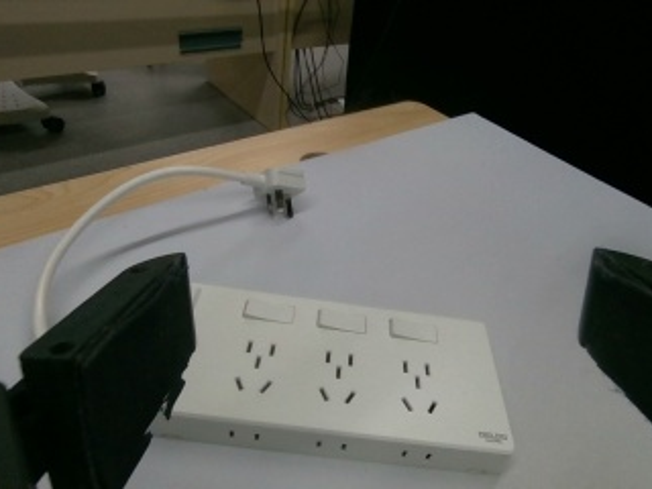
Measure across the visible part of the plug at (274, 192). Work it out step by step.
Actual size ≈ 3.7 cm
Edges: (255, 192), (300, 192)
Size in the image = 300 - 255 = 45 px
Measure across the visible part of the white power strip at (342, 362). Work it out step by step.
Actual size ≈ 8.7 cm
Edges: (330, 455), (351, 305)
Size in the image = sqrt((351 - 330)^2 + (455 - 305)^2) = 151 px
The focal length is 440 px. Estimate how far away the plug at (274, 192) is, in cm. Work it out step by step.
Distance from the camera = focal length * actual size / size in the image = 440 * 3.7 / 45 = 36.2 cm
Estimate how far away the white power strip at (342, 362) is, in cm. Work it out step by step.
Distance from the camera = focal length * actual size / size in the image = 440 * 8.7 / 151 = 25.4 cm
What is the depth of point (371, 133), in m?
0.558
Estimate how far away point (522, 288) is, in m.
0.351
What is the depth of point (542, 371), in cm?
29.1
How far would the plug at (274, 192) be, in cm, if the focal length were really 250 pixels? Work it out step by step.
Distance from the camera = focal length * actual size / size in the image = 250 * 3.7 / 45 = 20.6 cm
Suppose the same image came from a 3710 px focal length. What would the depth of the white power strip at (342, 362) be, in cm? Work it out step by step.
Distance from the camera = focal length * actual size / size in the image = 3710 * 8.7 / 151 = 213.8 cm
